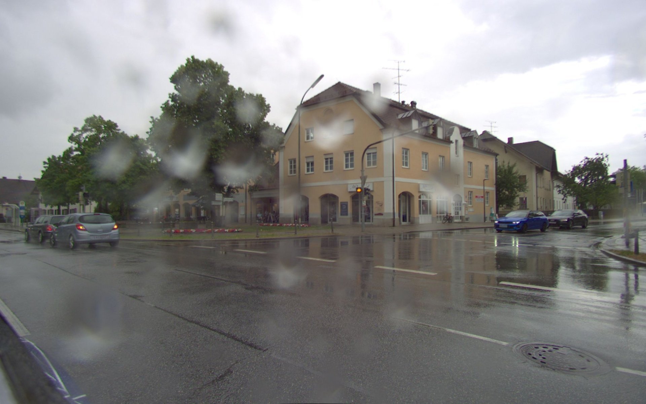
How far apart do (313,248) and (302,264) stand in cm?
189

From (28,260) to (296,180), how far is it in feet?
81.1

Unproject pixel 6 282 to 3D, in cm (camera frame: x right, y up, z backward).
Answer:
(-643, -164, -694)

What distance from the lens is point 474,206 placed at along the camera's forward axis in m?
37.0

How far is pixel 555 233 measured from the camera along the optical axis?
25.7 m

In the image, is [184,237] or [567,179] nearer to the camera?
[184,237]

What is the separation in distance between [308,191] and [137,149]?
72.5 feet

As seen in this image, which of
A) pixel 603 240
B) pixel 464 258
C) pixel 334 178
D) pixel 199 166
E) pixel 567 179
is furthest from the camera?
pixel 567 179

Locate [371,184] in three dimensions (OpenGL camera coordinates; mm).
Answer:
(4510, 1347, -28329)

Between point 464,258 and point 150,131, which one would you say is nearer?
point 150,131

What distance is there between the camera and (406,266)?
28706mm

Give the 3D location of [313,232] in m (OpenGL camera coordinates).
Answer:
(-0.28, -2.13, -23.08)

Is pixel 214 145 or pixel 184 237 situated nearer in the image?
pixel 184 237

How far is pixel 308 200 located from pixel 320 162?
149 inches

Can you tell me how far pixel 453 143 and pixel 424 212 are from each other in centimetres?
871

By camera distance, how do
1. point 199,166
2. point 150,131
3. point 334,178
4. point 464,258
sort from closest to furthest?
point 199,166 → point 150,131 → point 334,178 → point 464,258

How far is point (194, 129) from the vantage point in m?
24.6

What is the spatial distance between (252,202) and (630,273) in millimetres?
32016

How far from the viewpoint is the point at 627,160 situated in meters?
14.3

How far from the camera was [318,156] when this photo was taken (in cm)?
3193

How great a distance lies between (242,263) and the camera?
3815cm

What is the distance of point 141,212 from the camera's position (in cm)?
5935

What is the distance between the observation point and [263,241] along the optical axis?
19160mm
